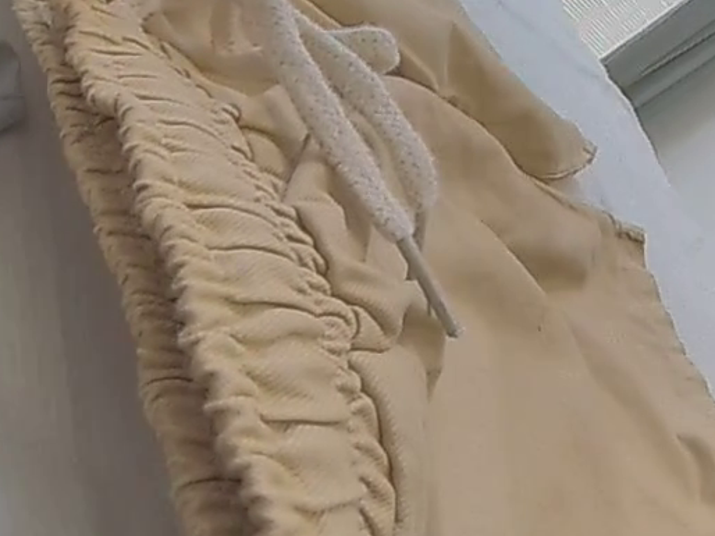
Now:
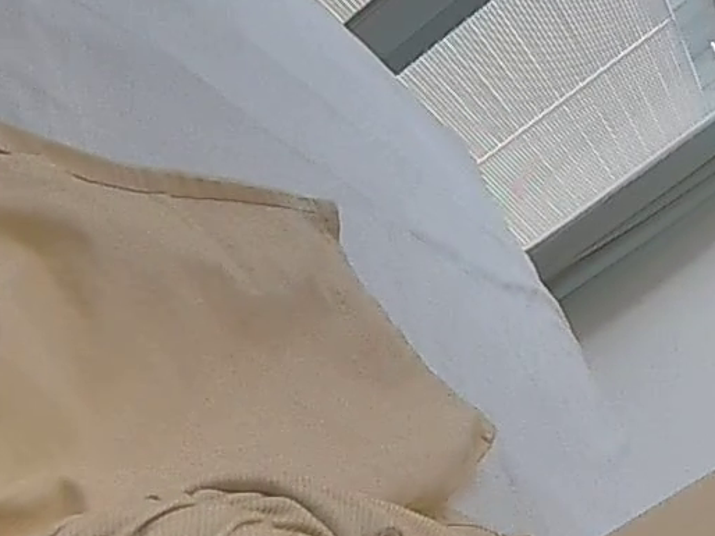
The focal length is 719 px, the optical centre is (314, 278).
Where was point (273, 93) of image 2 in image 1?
out of view
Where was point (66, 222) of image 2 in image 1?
out of view
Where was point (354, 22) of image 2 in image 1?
out of view
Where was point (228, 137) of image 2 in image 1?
out of view
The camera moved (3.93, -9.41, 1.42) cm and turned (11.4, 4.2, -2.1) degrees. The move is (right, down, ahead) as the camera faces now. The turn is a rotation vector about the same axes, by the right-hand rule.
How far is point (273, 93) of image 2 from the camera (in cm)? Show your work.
Match in image 1: out of view, so can't triangulate
Depth by eye ≈ 68.7 cm
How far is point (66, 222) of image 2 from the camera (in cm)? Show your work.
Match in image 1: out of view, so can't triangulate
Depth by eye ≈ 26.2 cm
